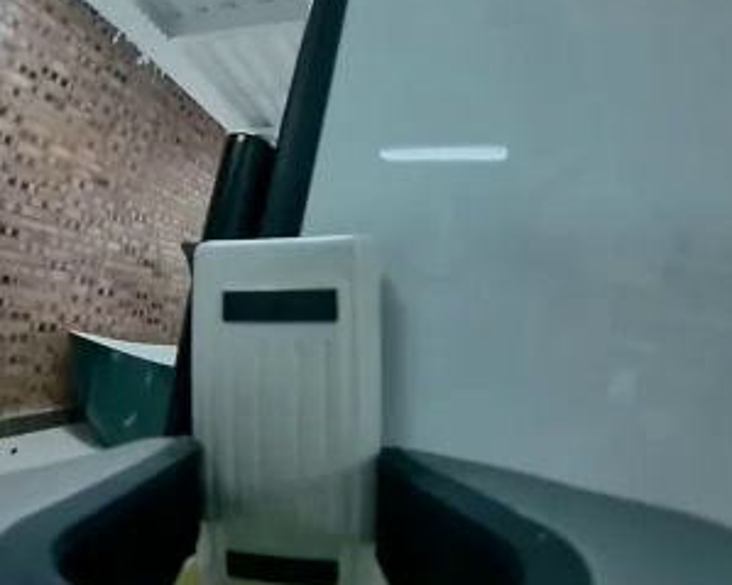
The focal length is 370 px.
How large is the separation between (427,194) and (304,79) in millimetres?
81

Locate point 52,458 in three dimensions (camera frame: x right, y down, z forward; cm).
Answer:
(-159.1, 95.1, 145.2)

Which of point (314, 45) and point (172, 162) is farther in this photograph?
point (172, 162)

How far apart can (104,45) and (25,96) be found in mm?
651

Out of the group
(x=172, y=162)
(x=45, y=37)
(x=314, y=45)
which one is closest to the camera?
(x=314, y=45)

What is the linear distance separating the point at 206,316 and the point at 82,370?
94.37 inches

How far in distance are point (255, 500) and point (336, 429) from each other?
2.9 cm

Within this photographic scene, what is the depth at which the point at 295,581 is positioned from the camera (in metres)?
0.085

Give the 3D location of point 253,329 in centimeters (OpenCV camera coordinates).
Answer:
(-2.6, 0.9, 8.5)

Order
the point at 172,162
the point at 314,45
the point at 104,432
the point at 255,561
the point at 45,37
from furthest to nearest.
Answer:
the point at 172,162 > the point at 104,432 > the point at 45,37 > the point at 314,45 > the point at 255,561

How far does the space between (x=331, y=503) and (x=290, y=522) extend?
0.040 ft

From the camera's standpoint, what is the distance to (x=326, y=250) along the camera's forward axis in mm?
88

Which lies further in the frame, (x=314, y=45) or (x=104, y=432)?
(x=104, y=432)

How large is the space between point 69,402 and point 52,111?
1788 mm

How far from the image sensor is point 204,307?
0.086 metres

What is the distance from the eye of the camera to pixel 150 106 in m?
2.066

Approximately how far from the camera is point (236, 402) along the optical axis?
0.085 meters

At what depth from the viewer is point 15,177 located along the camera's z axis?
4.146 feet

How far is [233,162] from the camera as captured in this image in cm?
14.7

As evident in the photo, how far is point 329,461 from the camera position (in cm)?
8.5

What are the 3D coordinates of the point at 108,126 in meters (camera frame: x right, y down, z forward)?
(-1.553, -1.017, 1.766)

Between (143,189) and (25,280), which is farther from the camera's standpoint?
(143,189)

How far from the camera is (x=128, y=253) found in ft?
7.154
